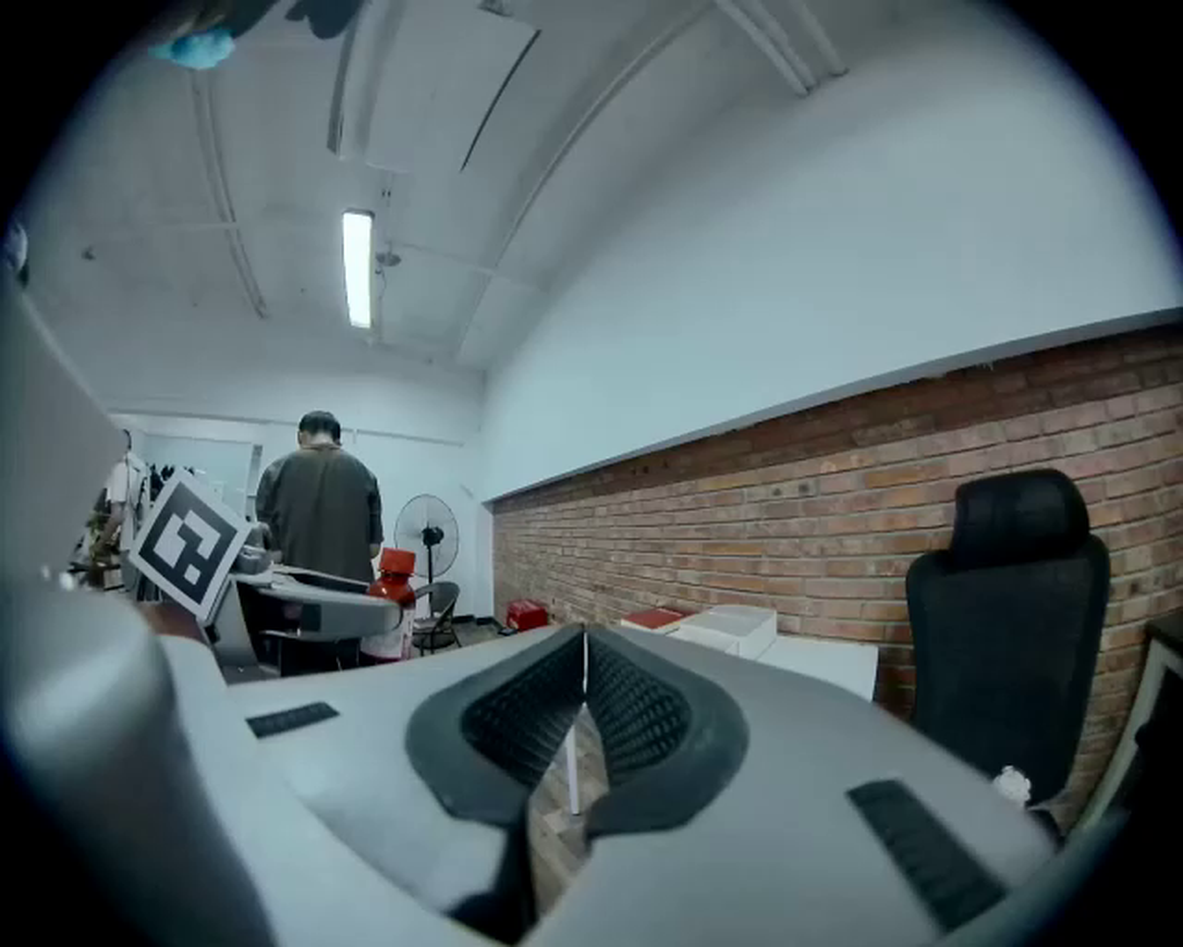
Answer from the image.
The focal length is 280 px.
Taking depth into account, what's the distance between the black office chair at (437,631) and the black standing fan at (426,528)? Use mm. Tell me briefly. Roughly 1000 mm in a straight line.
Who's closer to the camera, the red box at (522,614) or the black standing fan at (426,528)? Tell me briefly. Going with the red box.
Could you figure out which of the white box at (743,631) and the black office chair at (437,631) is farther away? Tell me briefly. the black office chair
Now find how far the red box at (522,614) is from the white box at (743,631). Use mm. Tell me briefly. About 1537 mm.
